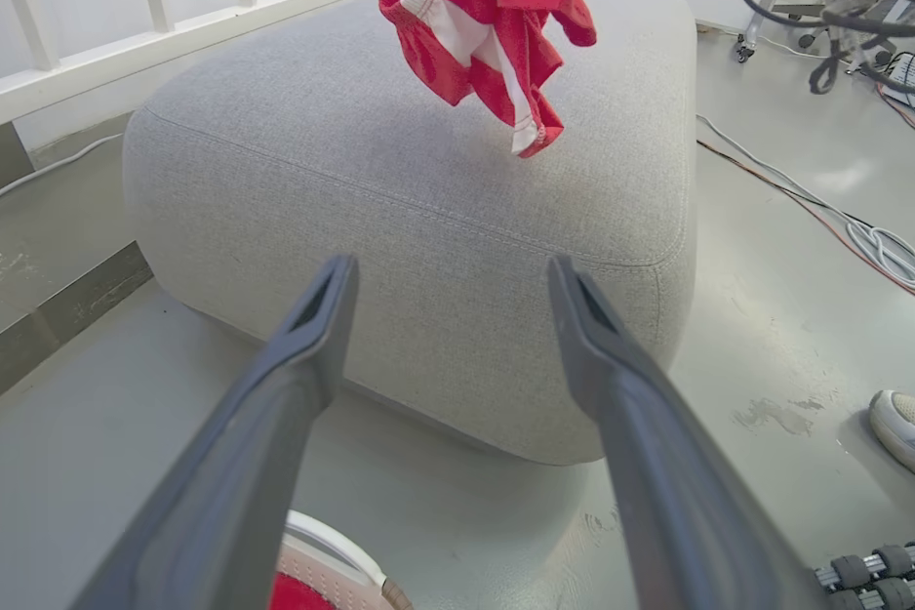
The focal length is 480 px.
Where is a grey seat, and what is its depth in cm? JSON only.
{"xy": [397, 182], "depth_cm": 37.0}
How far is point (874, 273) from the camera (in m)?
0.899
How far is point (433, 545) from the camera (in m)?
0.468
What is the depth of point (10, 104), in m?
0.555
